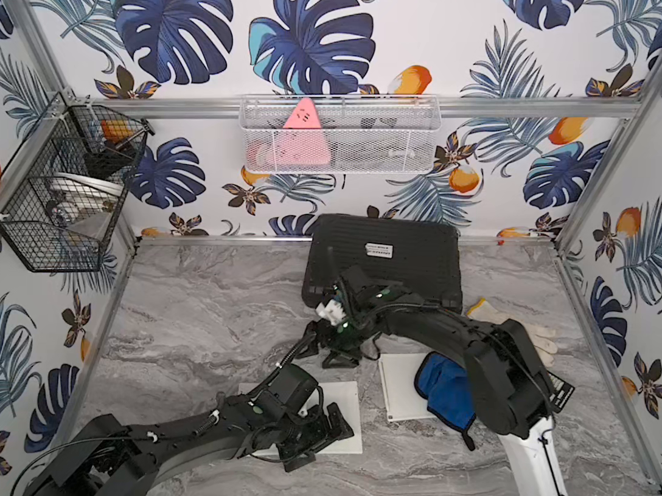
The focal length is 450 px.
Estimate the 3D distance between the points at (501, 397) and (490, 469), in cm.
37.3
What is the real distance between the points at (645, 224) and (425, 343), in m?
0.634
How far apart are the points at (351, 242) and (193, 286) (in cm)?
41.3
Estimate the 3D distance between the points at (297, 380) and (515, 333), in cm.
31.8
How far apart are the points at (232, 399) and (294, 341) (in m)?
0.394
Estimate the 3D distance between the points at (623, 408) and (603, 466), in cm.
18.0
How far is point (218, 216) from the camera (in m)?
1.234
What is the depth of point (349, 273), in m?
0.822
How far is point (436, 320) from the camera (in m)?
0.658
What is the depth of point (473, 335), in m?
0.609
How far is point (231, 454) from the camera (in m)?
0.608
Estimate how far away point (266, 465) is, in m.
0.870
